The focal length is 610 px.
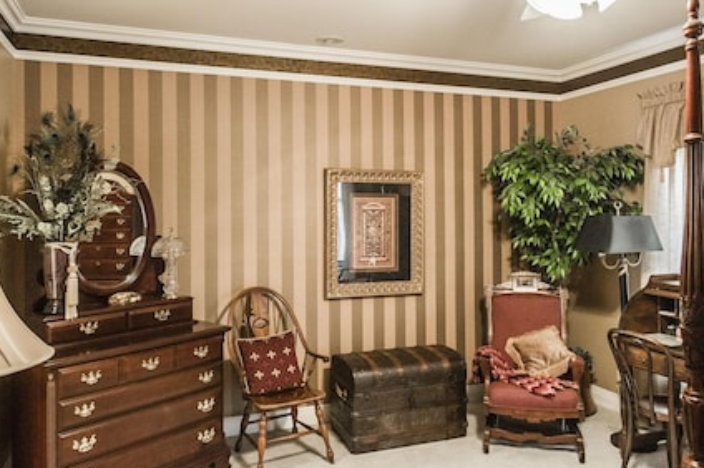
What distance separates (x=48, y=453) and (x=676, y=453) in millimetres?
3109

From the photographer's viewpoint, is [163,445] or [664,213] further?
[664,213]

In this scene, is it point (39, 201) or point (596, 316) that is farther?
point (596, 316)

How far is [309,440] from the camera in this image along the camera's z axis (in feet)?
13.8

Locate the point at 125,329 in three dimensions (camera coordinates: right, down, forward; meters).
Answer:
(-1.22, 0.51, 3.39)

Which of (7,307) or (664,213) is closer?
(7,307)

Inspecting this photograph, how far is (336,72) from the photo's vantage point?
449cm

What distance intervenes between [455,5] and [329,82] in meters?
1.36

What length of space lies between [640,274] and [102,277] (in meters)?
3.64

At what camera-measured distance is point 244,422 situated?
4009mm

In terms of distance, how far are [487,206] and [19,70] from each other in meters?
3.47

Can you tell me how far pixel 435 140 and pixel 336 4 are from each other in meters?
1.69

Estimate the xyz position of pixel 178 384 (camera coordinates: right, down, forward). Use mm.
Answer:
(-960, 828, 3503)

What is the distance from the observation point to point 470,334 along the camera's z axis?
16.3ft

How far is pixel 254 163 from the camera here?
171 inches

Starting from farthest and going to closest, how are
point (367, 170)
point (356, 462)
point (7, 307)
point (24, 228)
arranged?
point (367, 170)
point (356, 462)
point (24, 228)
point (7, 307)

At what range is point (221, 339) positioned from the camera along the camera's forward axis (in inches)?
147

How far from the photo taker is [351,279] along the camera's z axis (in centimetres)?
457

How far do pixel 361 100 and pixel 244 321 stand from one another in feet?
5.97

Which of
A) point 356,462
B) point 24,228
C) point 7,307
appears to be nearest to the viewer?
point 7,307

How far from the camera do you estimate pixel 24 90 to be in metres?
3.83

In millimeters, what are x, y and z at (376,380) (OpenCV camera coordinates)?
(160, 943, 4017)

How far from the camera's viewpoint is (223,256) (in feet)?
14.0
